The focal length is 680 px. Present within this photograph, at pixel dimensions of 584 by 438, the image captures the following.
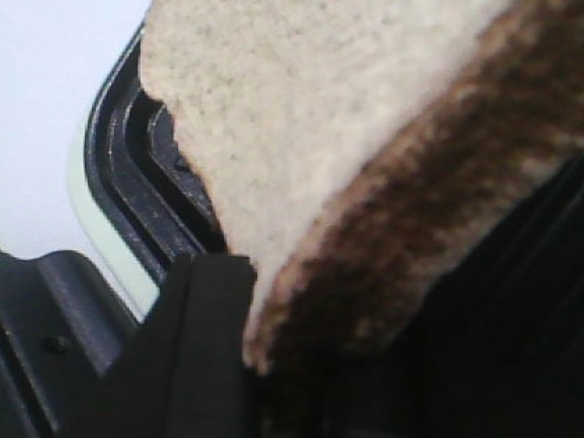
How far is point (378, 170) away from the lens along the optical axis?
7.3 centimetres

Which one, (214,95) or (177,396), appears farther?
(214,95)

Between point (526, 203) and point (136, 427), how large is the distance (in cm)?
7.0

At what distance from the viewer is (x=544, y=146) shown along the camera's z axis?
0.228ft

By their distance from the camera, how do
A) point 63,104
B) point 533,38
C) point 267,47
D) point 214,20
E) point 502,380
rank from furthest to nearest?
point 63,104, point 214,20, point 267,47, point 502,380, point 533,38

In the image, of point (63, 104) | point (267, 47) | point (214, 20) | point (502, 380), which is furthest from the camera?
point (63, 104)

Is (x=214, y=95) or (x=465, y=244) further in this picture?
(x=214, y=95)

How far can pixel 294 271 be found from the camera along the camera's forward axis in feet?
0.265

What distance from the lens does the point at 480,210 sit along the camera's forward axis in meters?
0.075

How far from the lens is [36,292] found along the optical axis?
0.165 meters

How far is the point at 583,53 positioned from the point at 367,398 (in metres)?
0.046

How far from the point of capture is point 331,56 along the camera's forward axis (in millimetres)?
91

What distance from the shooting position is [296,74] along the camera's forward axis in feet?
0.324

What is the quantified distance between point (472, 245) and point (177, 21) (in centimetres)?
10.0

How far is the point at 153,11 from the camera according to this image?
0.167 m

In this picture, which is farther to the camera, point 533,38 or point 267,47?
point 267,47

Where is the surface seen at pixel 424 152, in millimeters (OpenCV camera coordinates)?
(14, -7, 71)

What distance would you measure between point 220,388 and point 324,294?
0.055ft

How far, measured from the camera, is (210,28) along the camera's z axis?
0.441ft

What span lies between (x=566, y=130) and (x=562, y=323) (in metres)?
0.054

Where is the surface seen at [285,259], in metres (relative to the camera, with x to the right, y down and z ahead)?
(-0.001, 0.005, 0.082)

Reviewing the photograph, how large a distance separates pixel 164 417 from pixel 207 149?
59 millimetres

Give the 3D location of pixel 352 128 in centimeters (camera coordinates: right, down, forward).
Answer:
(0.7, -1.1, 8.0)
